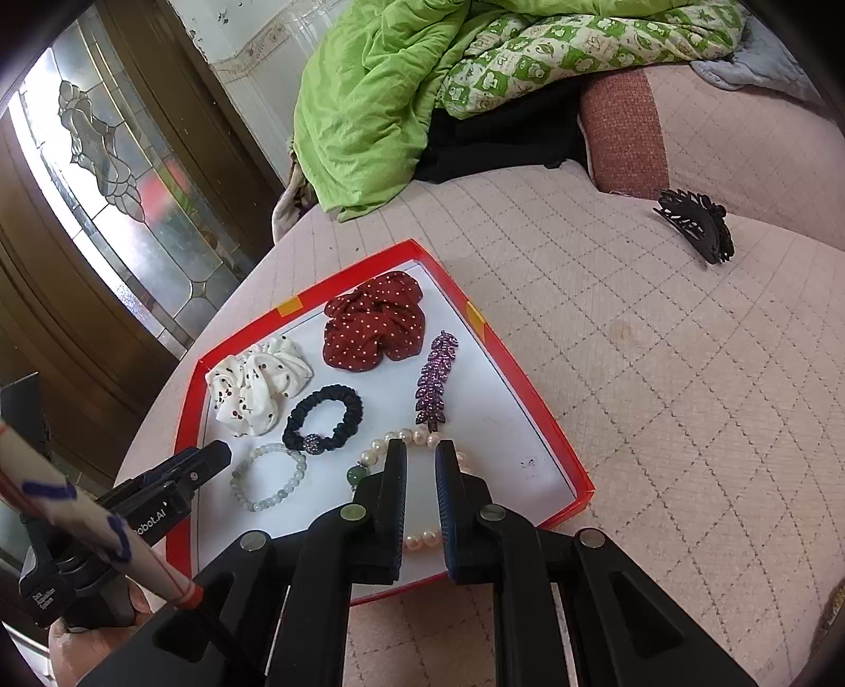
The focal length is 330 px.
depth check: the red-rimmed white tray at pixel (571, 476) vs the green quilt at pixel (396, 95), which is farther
The green quilt.

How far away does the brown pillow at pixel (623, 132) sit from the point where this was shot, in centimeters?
25.4 centimeters.

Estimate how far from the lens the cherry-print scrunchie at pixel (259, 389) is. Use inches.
8.3 inches.

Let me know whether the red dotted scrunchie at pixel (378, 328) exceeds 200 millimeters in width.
No.

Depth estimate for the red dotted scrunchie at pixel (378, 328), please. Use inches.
8.1 inches.

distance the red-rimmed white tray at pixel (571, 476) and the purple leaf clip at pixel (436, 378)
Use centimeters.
9.8 centimeters.

